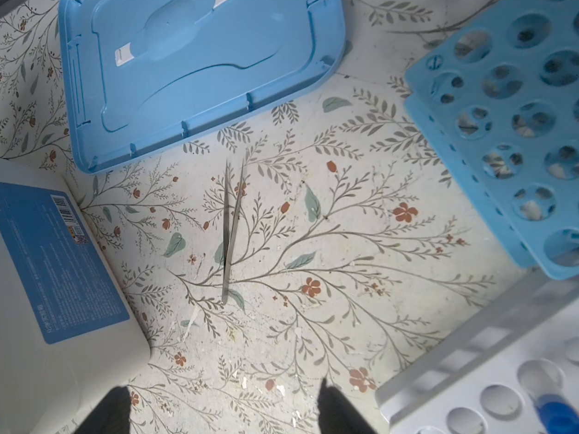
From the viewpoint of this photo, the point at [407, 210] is 254 mm away.
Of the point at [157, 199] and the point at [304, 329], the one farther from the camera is the point at [157, 199].
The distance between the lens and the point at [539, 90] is 185 mm.
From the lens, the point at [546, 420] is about 154 mm away.
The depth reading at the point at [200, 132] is 307 mm.
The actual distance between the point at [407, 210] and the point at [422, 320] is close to 76 mm.
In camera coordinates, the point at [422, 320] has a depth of 249 mm.
